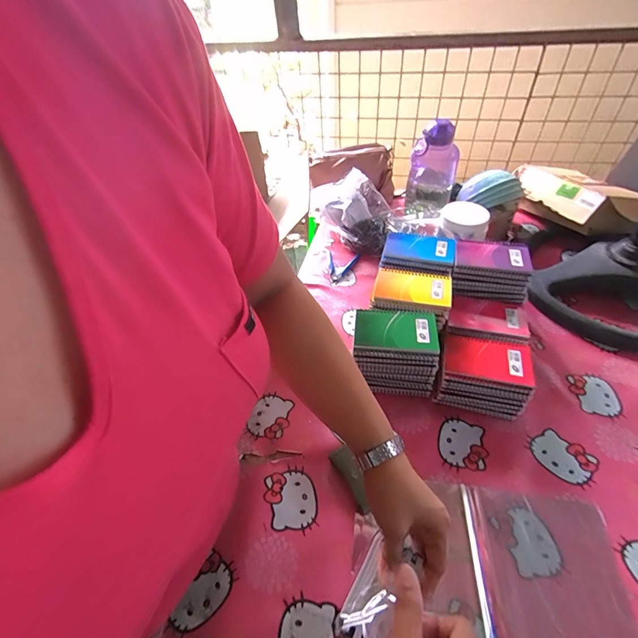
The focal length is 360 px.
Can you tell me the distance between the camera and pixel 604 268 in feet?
2.44

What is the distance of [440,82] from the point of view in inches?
36.51

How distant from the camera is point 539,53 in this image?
84.5 cm

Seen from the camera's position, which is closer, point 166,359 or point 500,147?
point 166,359

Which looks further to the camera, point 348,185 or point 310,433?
point 348,185

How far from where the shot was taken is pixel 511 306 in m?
0.67

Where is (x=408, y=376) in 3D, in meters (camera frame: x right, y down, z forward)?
(0.147, 0.094, 0.585)

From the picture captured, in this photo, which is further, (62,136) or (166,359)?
(166,359)

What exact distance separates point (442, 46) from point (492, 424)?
0.88 m

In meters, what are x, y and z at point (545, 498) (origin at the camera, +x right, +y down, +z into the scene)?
(0.318, 0.252, 0.501)

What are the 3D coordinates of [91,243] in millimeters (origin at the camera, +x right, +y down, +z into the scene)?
(-108, -36, 169)

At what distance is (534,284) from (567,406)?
0.29 m

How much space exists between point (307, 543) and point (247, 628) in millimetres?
111

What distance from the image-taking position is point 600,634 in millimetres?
401

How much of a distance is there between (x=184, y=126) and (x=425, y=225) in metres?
0.75

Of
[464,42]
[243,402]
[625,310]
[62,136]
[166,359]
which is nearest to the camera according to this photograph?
[62,136]

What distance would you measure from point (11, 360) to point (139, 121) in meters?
0.13

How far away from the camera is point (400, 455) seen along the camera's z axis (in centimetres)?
36.3

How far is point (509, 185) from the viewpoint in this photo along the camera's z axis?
89.2cm

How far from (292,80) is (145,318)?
106.0cm

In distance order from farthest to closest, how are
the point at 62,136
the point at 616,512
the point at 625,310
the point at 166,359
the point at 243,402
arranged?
the point at 625,310 → the point at 616,512 → the point at 243,402 → the point at 166,359 → the point at 62,136

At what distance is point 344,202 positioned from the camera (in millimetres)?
903

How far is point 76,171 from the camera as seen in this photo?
0.16 metres
